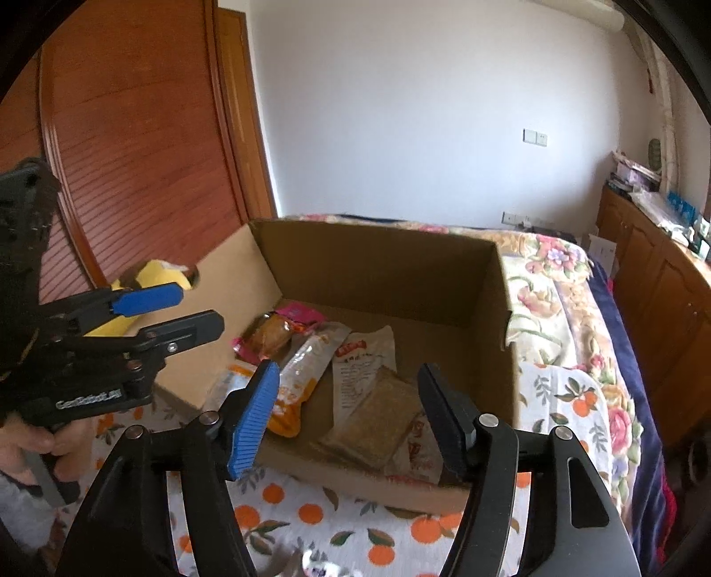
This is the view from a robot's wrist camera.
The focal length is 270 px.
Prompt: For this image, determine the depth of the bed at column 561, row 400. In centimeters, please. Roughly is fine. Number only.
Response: 21

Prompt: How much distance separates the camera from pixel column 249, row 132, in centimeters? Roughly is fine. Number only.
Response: 163

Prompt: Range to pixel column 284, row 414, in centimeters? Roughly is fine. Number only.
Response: 24

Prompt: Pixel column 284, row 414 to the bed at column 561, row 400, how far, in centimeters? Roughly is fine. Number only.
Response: 29

